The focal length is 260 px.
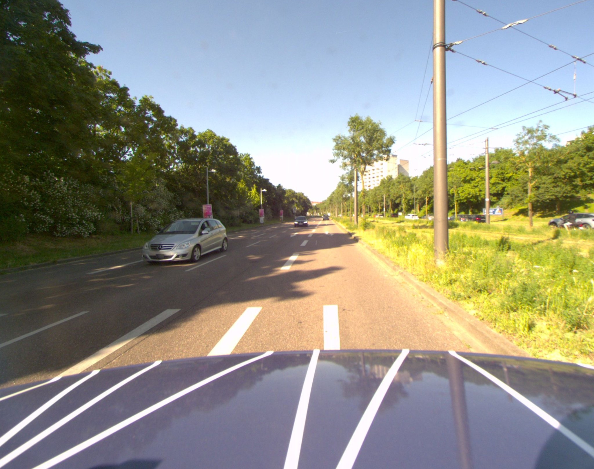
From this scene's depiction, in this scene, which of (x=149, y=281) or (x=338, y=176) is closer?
(x=149, y=281)

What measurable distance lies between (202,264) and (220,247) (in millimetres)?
2428

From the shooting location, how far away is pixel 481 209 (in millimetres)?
47483

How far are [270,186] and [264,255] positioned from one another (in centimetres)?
4911

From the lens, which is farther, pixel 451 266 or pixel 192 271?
pixel 192 271

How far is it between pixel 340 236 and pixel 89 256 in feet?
47.8

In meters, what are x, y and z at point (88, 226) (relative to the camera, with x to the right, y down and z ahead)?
(-11.67, -0.50, 15.88)

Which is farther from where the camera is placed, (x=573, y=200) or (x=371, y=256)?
(x=573, y=200)

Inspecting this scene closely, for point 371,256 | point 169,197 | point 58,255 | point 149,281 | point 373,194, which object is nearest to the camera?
point 149,281

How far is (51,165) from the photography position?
1681 cm

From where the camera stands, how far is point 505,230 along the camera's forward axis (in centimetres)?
1668

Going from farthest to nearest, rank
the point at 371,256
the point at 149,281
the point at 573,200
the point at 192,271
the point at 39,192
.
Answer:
the point at 573,200 > the point at 39,192 > the point at 371,256 > the point at 192,271 > the point at 149,281

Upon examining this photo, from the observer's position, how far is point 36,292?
7195 millimetres

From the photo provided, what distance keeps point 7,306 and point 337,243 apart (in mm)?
12191

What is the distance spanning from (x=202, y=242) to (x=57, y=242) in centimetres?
999

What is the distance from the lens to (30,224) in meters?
14.5

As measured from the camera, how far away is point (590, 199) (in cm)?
3237

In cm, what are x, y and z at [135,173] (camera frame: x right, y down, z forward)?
(-1085, -416, 1863)

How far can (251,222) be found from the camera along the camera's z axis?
47.1 metres

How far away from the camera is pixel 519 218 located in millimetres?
35781

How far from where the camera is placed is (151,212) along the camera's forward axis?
2379 cm

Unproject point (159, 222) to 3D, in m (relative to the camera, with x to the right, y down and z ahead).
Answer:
(-10.41, -0.95, 21.07)

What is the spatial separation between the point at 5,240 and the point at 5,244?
0.19m
